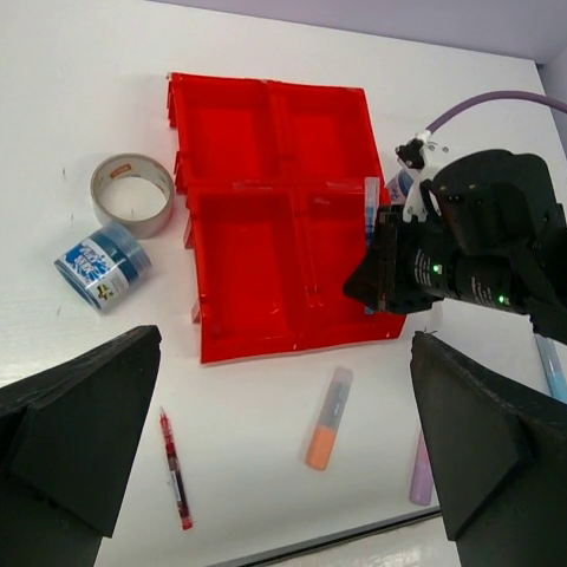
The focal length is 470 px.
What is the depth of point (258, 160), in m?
0.60
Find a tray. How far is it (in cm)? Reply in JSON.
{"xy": [243, 253], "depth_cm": 56.1}
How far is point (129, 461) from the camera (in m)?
0.13
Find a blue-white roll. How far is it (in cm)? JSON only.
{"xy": [104, 267], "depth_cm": 44.6}
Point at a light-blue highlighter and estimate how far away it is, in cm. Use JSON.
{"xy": [552, 370], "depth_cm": 65.5}
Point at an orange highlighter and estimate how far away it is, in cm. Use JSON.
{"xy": [327, 418], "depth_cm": 53.0}
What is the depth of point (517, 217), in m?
0.30
